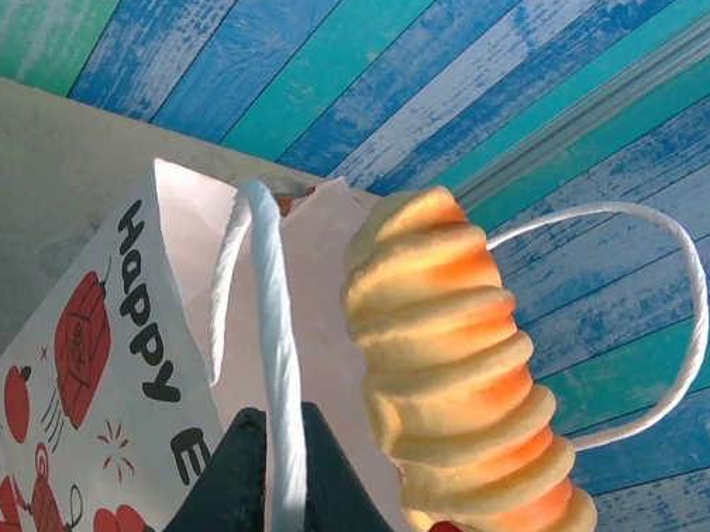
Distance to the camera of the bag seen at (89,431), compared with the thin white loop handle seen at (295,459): farther.
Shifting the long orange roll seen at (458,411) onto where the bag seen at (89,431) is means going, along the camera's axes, 12cm left, 2cm down and 5cm forward.
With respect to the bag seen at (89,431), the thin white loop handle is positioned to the right in the frame.
